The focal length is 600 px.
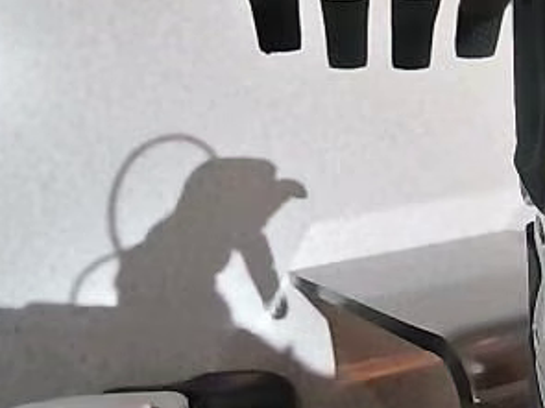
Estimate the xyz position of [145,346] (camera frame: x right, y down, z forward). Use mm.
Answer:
(-110, 124, 602)

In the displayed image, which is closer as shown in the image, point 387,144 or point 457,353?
point 457,353

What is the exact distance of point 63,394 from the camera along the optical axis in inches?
23.22

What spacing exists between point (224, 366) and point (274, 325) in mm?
56

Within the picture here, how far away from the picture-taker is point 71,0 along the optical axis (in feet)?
2.041

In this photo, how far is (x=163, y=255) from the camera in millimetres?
610

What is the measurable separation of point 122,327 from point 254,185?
0.170m

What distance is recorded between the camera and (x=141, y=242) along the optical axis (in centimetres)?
60.9

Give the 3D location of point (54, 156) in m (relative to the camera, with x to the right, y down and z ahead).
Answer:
(-0.199, -0.048, 0.609)

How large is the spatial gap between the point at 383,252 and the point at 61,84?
35.7 centimetres

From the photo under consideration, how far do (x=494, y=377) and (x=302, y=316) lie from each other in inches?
14.29

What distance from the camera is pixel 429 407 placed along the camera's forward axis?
624mm

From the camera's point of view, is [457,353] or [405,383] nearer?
[457,353]

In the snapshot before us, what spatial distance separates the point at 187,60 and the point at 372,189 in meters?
0.233

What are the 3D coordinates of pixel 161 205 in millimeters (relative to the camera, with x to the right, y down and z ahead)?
(-103, -1, 613)

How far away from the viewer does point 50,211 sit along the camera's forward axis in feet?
1.981

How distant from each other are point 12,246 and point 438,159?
0.416 m

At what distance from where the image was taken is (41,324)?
595 mm

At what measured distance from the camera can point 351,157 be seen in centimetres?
63.6

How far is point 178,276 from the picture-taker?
0.610 meters

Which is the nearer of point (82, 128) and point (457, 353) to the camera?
point (457, 353)
